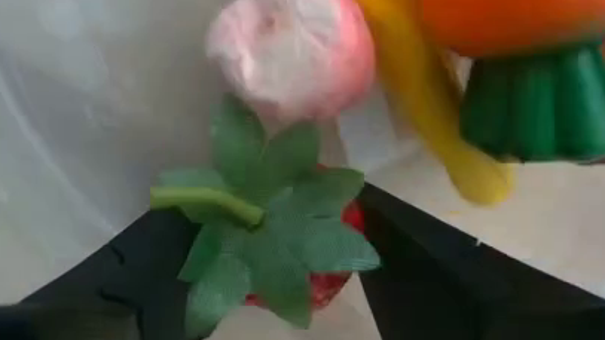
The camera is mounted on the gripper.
Input: How much up or down, in tool terms, separates the jaws' aim from the green stem near x=555, y=104? (Unit: meters)
Output: I'd say 0.029 meters up.
Input: In this image, how far are the gripper's fingertips from the red toy strawberry near x=275, y=232? (Unit: meters)
Output: That's about 0.021 meters.
Input: Looking at the image, is the green stem near x=555, y=104 situated on the gripper's left or right?
Output: Right, I think.
